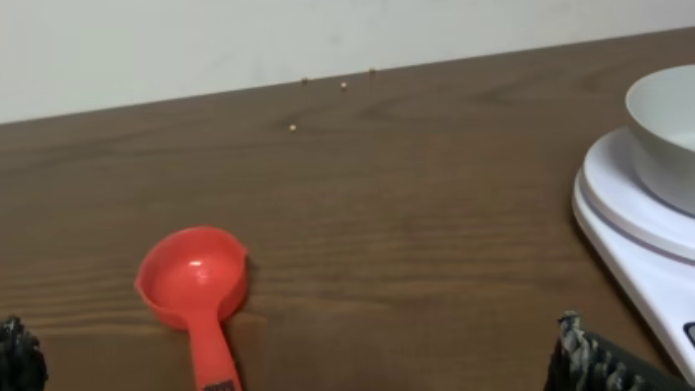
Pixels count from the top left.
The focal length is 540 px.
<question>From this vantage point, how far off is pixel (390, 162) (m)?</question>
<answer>0.447</answer>
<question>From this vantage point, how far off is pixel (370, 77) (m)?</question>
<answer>0.591</answer>
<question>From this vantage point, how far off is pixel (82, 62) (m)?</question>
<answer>0.563</answer>
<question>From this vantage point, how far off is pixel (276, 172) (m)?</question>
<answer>0.451</answer>
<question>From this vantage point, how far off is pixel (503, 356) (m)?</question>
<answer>0.286</answer>
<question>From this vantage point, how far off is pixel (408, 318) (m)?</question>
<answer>0.312</answer>
